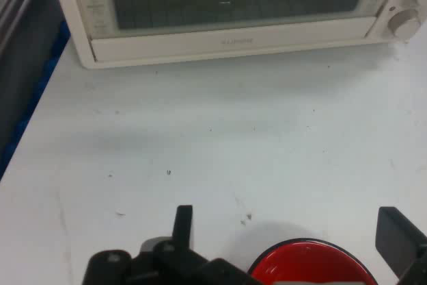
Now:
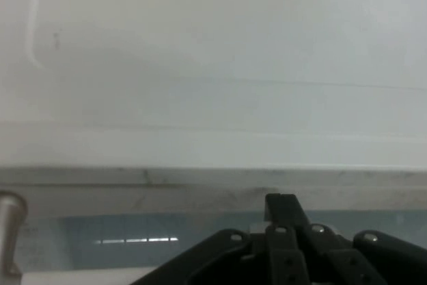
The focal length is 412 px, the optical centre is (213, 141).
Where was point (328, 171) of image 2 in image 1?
out of view
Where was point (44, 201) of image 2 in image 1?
out of view
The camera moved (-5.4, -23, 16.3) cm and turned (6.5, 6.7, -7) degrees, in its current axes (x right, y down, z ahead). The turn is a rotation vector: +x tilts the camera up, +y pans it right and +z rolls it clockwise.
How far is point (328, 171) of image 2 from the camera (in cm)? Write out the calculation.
Match in image 1: out of view, so can't triangulate
Depth by eye ≈ 20.2 cm
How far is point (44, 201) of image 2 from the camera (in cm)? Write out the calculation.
Match in image 1: out of view, so can't triangulate
Depth by eye ≈ 19.5 cm
